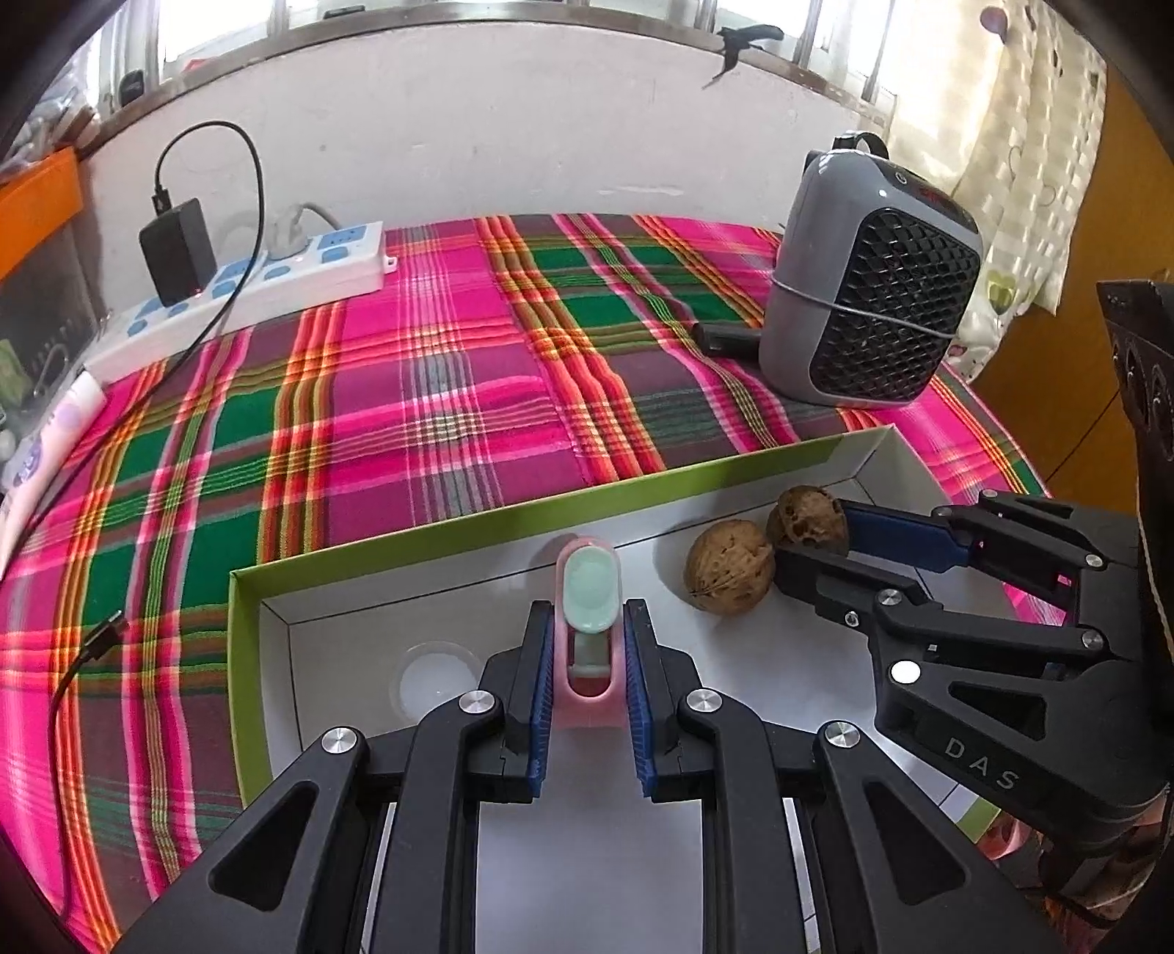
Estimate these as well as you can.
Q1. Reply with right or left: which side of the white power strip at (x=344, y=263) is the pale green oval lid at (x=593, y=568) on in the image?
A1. right

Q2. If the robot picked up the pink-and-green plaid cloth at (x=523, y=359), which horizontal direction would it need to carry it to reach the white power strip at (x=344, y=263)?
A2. left

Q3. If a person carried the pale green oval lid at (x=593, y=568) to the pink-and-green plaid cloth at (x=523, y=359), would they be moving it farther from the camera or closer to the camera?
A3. farther

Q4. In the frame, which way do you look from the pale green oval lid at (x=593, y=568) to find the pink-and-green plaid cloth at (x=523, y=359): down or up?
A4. up

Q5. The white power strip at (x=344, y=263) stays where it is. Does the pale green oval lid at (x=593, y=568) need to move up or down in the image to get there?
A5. up

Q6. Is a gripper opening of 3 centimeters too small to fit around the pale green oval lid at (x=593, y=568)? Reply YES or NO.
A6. NO

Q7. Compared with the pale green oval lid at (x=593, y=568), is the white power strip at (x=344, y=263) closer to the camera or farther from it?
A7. farther

